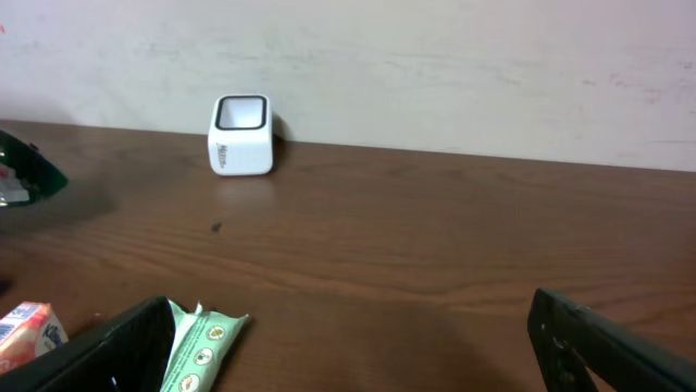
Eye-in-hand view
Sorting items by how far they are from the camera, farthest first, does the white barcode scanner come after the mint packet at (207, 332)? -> No
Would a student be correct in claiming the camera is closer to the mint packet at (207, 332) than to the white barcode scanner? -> Yes
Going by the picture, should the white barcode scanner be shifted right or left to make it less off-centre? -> Right
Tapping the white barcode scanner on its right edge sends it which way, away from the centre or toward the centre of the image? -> Away from the centre
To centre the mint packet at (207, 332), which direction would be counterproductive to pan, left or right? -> Right
